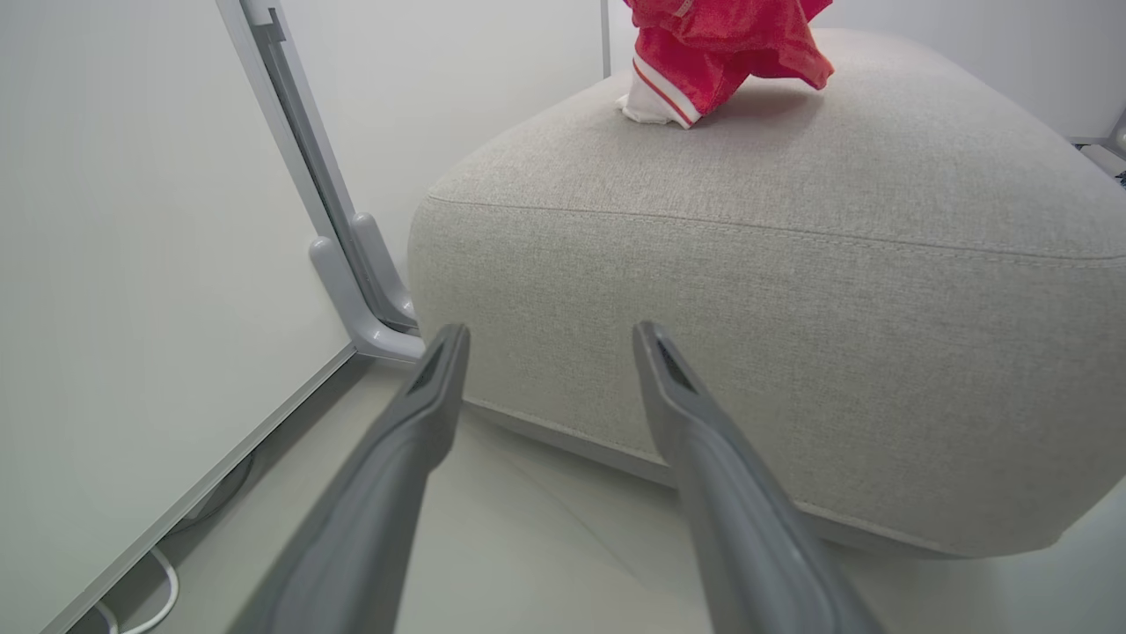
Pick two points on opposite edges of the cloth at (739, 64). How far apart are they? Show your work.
Physical span ≈ 14.2 cm
Opposite edges: (633, 64), (829, 64)
Span in the image = 829 - 633 = 196 px
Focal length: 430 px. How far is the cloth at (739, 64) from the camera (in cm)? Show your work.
Distance = focal length * physical span / span in the image = 430 * 14.2 / 196 = 31.2 cm
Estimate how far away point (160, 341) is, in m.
0.422
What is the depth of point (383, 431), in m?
0.075
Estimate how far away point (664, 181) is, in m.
0.304
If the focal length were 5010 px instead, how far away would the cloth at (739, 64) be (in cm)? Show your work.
Distance = focal length * physical span / span in the image = 5010 * 14.2 / 196 = 363.0 cm
